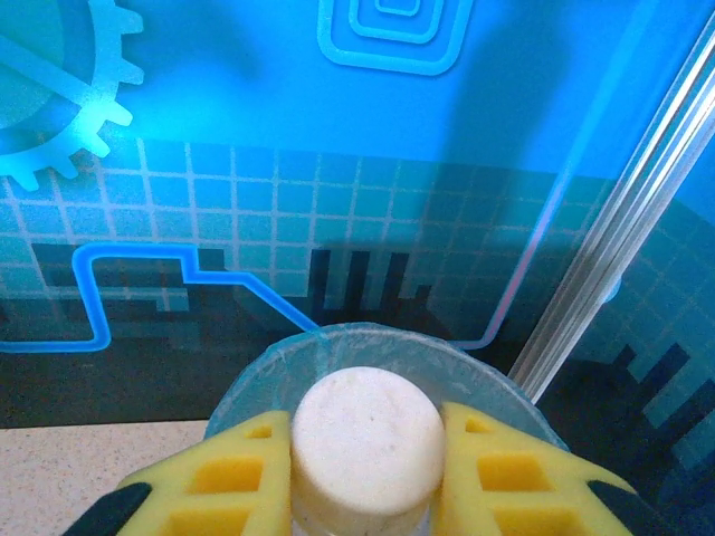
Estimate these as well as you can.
**please estimate depth for the point at (121, 412)
(Unit: cm) Just the number.**
57.0

**please estimate depth for the point at (671, 340)
(Unit: cm) Just the number.**
41.8

**please estimate depth for the point at (244, 42)
(Unit: cm) Just the number.**
32.7

**please estimate depth for the point at (447, 281)
(Unit: cm) Just the number.**
50.7

**please estimate depth for the point at (608, 477)
(Unit: cm) Just the number.**
6.4

